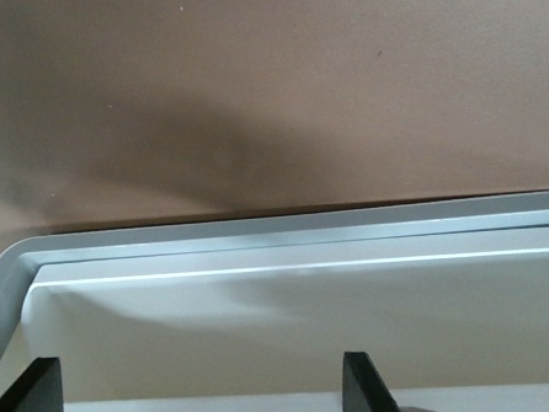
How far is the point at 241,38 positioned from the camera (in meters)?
0.158

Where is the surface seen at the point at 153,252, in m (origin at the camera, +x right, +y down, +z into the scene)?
(-0.054, 0.021, 0.209)

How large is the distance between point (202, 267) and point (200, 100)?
7.1cm

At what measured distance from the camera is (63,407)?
0.159 m

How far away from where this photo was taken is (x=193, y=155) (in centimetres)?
19.2

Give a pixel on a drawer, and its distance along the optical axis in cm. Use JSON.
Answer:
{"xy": [330, 309], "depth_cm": 20.9}

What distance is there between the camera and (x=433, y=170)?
19.4 cm

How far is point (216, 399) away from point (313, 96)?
0.357ft

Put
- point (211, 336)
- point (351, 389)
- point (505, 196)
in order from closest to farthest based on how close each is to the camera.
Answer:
point (351, 389)
point (505, 196)
point (211, 336)

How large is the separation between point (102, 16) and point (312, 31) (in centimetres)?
7.0

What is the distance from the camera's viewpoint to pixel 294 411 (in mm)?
152

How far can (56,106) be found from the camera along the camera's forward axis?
0.579 ft

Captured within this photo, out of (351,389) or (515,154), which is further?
(515,154)

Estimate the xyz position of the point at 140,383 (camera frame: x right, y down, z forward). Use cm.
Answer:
(-7.2, 9.5, 25.5)

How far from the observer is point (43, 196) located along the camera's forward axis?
20.8cm

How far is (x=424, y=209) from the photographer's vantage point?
201mm

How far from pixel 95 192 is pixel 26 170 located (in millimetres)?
31

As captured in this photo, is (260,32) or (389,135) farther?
(389,135)
